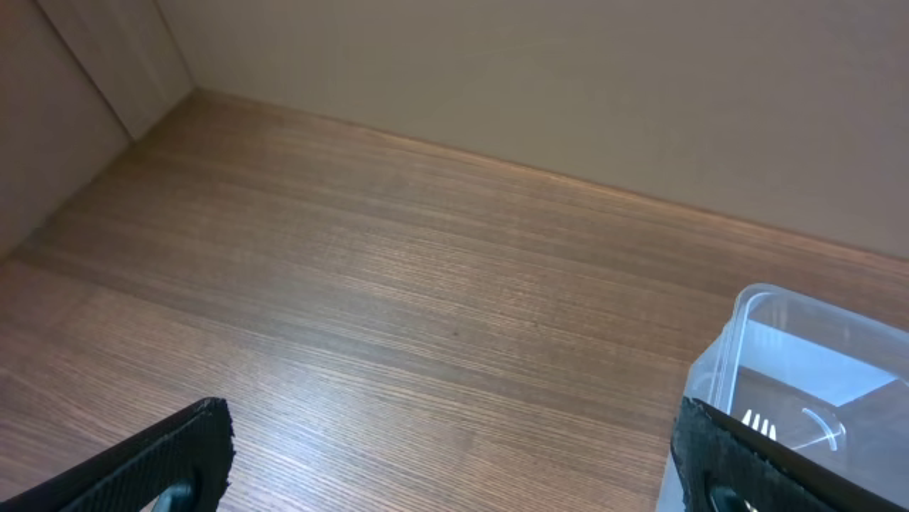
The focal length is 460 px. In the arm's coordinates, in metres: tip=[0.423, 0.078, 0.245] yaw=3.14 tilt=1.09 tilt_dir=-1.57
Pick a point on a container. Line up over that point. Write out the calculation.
Container: pixel (800, 370)
Going straight down, the gripper lands: below the image
Offset right in the image ≈ 0.248 m
Offset up in the image ≈ 0.101 m
Image right, in the arm's axes = (cos(yaw), sin(yaw)) = (cos(3.14), sin(3.14)) = (-1.000, 0.002)
Image up, in the arm's axes = (-sin(yaw), cos(yaw)) = (-0.002, -1.000)
Move = offset right × image right + offset up × image up = 0.248 × (-1.000, 0.002) + 0.101 × (-0.002, -1.000) = (-0.248, -0.101) m
Goal = tip + move = (0.423, 0.078) + (-0.248, -0.101) = (0.175, -0.023) m
Distance to move = √((-0.248)² + (-0.101)²) = 0.268 m
Lined up before moving (within 0.02 m)? 0.268 ≥ 0.02, so no
